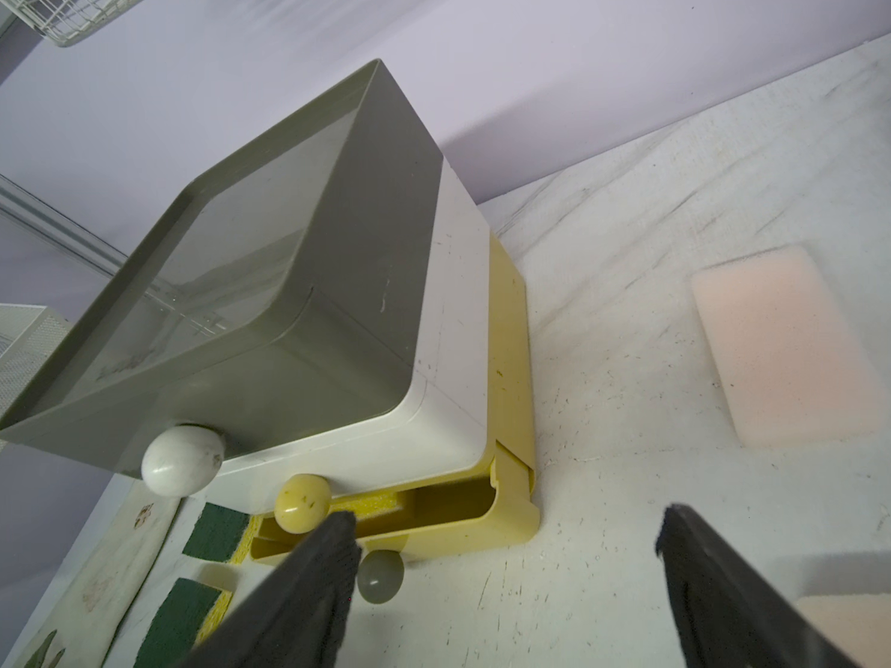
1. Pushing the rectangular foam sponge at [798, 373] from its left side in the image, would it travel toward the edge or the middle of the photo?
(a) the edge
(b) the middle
(a)
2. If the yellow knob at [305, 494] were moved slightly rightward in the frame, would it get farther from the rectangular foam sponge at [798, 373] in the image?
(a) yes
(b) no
(b)
